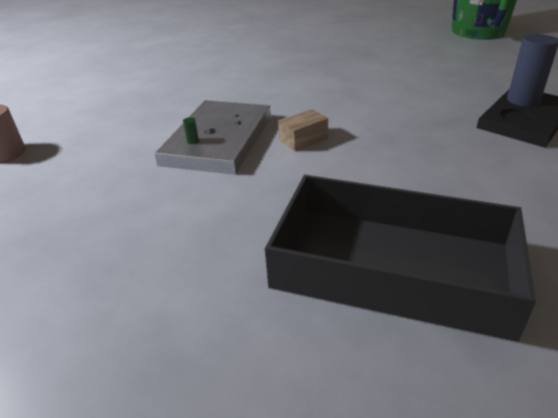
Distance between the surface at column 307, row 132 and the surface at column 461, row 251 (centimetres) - 16.4 cm
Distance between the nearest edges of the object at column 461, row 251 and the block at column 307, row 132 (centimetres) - 8.1 cm
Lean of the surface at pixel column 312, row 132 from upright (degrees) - 0°
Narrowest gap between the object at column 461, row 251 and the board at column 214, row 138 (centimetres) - 7.1 cm
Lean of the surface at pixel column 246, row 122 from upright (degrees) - 88°
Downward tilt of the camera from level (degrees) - 38°
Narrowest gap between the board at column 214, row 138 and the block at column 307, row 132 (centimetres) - 2.0 cm
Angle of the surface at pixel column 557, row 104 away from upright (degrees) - 90°
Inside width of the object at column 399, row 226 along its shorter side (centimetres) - 6.9 cm
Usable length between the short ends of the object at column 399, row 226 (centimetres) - 12.8 cm
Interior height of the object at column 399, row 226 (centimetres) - 2.8 cm
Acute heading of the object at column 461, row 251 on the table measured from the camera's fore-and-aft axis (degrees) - 69°
